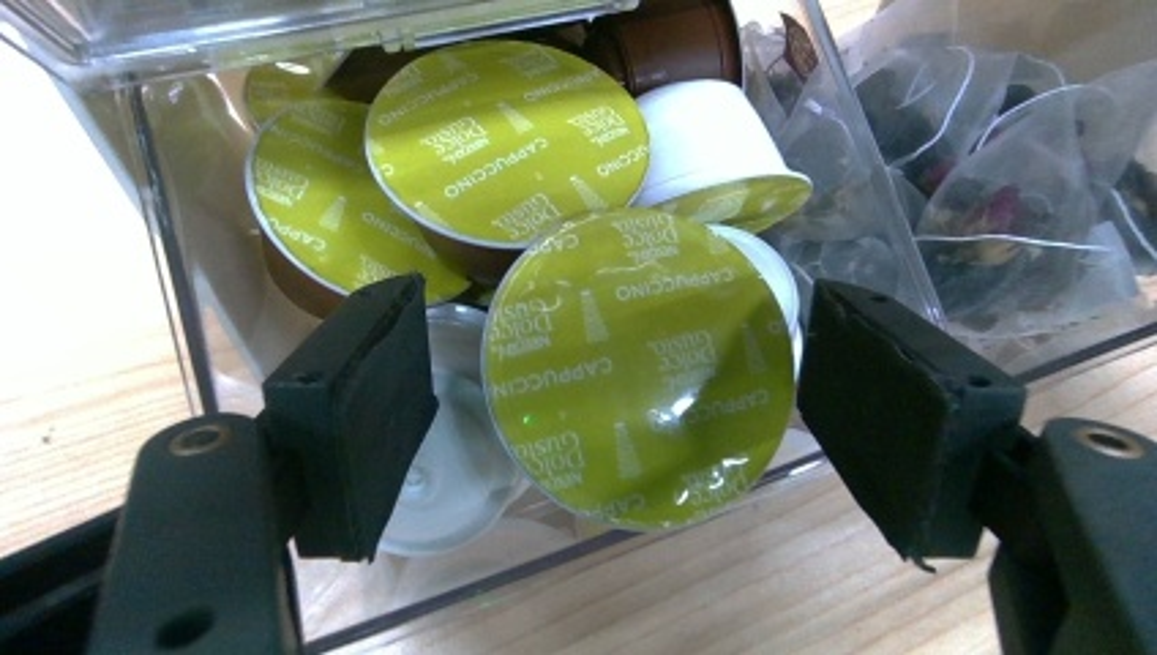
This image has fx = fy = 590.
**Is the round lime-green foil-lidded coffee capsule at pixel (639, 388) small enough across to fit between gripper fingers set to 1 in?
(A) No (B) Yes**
A

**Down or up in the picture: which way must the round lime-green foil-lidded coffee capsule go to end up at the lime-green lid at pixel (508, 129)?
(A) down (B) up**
B

